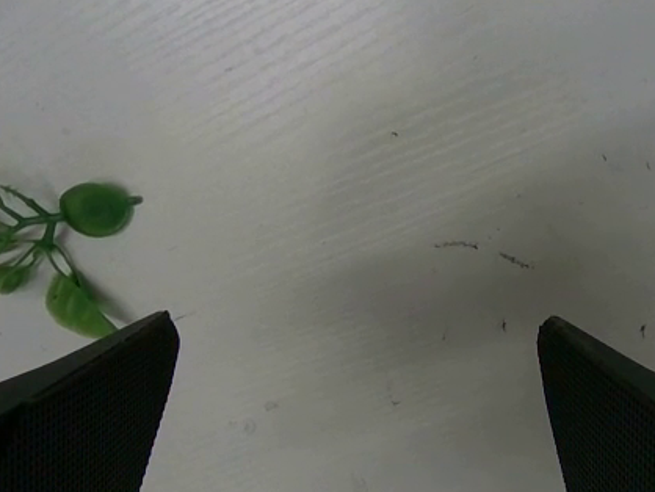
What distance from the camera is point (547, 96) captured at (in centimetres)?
19.7

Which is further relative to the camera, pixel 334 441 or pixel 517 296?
pixel 334 441

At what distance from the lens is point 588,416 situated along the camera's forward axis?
11.1 centimetres

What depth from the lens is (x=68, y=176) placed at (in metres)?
0.237

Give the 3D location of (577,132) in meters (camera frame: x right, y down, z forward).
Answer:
(0.083, -0.038, 0.198)

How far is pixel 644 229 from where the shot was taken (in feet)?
0.669

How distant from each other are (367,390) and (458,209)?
0.082m

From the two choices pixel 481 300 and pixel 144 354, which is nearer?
pixel 144 354

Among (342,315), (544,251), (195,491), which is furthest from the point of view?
(195,491)

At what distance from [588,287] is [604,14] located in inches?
3.63

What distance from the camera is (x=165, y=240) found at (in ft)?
0.781

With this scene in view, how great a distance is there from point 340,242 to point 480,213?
5.1 centimetres

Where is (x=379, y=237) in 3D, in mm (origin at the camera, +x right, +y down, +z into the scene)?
(19, -3, 222)

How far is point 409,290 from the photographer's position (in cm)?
22.7

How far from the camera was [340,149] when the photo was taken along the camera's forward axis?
215 millimetres

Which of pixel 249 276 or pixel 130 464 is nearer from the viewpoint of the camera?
pixel 130 464

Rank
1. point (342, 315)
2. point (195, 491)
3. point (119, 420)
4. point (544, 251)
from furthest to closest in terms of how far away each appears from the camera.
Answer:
point (195, 491) → point (342, 315) → point (544, 251) → point (119, 420)

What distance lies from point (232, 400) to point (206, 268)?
0.058 meters

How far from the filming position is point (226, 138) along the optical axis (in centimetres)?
22.1

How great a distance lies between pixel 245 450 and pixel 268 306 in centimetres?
6.9

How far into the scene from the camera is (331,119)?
0.212m

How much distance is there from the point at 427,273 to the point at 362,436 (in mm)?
77

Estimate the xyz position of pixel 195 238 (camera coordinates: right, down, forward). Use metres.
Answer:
(-0.049, -0.003, 0.236)
